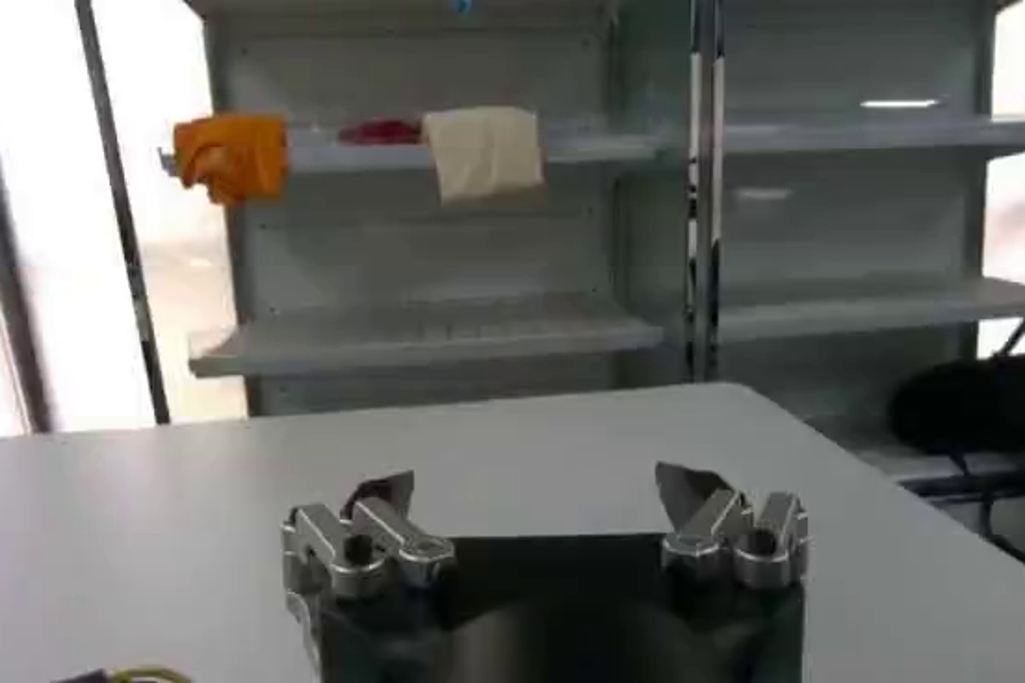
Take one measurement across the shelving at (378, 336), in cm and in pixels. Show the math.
Real size ≈ 87.2 cm
Edges: (204, 347), (637, 320)
Apparent size = √((637 - 204)² + (347 - 320)²) = 434 px
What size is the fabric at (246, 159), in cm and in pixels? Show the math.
Real size ≈ 19.1 cm
Edges: (175, 159), (286, 159)
Apparent size = 286 - 175 = 111 px
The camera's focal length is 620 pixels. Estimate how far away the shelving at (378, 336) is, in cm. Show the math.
Distance = focal length × real size / apparent size = 620 × 87.2 / 434 = 124.6 cm
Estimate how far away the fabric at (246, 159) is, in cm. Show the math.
Distance = focal length × real size / apparent size = 620 × 19.1 / 111 = 106.7 cm
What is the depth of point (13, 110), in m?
1.564
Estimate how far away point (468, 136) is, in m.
1.103
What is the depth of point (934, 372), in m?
1.477
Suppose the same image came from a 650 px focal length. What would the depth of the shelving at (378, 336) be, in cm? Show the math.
Distance = focal length × real size / apparent size = 650 × 87.2 / 434 = 130.6 cm
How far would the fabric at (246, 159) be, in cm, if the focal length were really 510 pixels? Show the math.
Distance = focal length × real size / apparent size = 510 × 19.1 / 111 = 87.8 cm
